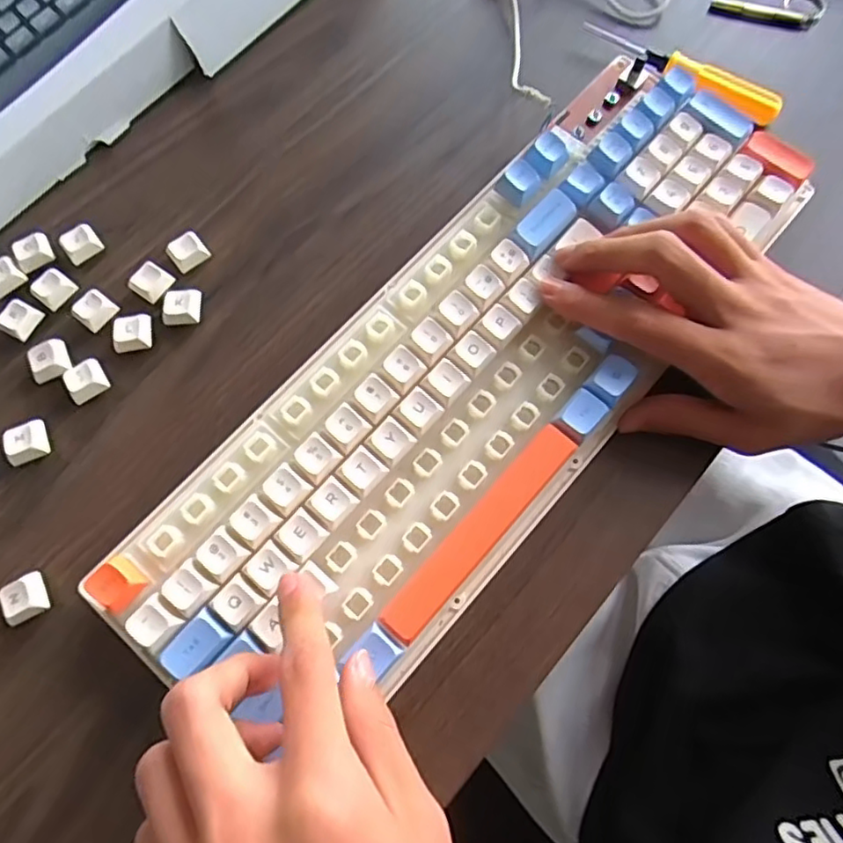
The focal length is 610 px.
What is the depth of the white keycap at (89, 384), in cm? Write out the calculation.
Opposite edges: (66, 391), (104, 371)
Real size ≈ 2.2 cm
Apparent size = sqrt((104 - 66)^2 + (391 - 371)^2) = 43 px
Depth = focal length * real size / apparent size = 610 * 2.2 / 43 = 31.2 cm
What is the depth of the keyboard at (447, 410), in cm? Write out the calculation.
Opposite edges: (165, 683), (761, 87)
Real size ≈ 40.6 cm
Apparent size = sqrt((761 - 165)^2 + (683 - 87)^2) = 843 px
Depth = focal length * real size / apparent size = 610 * 40.6 / 843 = 29.4 cm
